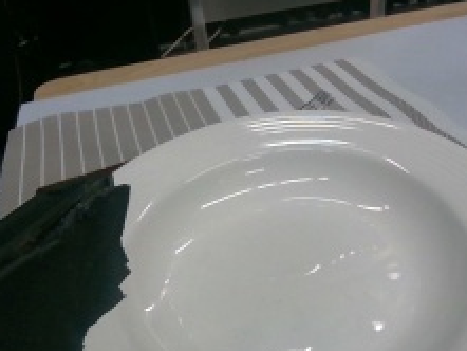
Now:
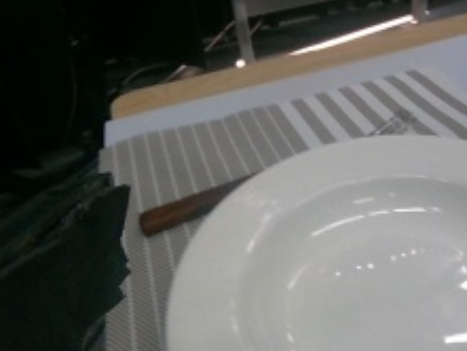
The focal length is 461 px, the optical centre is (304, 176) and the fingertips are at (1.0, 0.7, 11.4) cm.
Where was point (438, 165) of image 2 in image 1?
[341, 138]
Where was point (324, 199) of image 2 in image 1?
[222, 171]
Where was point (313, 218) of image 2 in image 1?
[207, 191]
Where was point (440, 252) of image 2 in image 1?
[336, 222]
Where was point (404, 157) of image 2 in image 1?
[308, 130]
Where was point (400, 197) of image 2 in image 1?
[301, 169]
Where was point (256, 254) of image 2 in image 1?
[144, 224]
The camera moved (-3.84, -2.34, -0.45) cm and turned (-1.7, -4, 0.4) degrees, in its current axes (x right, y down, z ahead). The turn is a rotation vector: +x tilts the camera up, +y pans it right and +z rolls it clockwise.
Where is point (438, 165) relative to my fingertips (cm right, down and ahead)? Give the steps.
In image 1: (341, 138)
Lens distortion: small
Without the rotation = (341, 138) rotated by (1.7, 4, -0.4) degrees = (373, 123)
Disparity in x = 373 - 438 = -65 px
Pixels from centre = 373 - 304 = 69 px
Depth = (focal length * move right - pixels from centre * move ahead) / disparity = (461 * (-3.84) - 69 * (-0.45)) / (-65) = (-1770.24 - (-31.05)) / (-65) = -1739.19 / (-65) = 26.8 cm
Right of the camera = (x - centre x) * depth / focal length = (438 - 304) * 26.8 / 461 = 7.8 cm
Down from the camera = (y - centre y) * depth / focal length = (165 - 176) * 26.8 / 461 = -0.6 cm
From the fingertips = (right, down, depth) - fingertips = (7.8, -0.6, 26.8) - (1.0, 0.7, 11.4) = (6.8, -1.3, 15.4) cm
Between the fingers? no
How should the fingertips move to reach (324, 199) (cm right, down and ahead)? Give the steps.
In image 1: (222, 171)
Lens distortion: small
Without the rotation = (222, 171) rotated by (1.7, 4, -0.4) degrees = (255, 158)
Disparity in x = 255 - 324 = -69 px
Pixels from centre = 255 - 304 = -49 px
Depth = (focal length * move right - pixels from centre * move ahead) / disparity = (461 * (-3.84) - (-49) * (-0.45)) / (-69) = (-1770.24 - 22.05) / (-69) = -1792.29 / (-69) = 26.0 cm
Right of the camera = (x - centre x) * depth / focal length = (324 - 304) * 26.0 / 461 = 1.1 cm
Down from the camera = (y - centre y) * depth / focal length = (199 - 176) * 26.0 / 461 = 1.3 cm
From the fingertips = (right, down, depth) - fingertips = (1.1, 1.3, 26.0) - (1.0, 0.7, 11.4) = (0.1, 0.6, 14.6) cm
Between the fingers? no
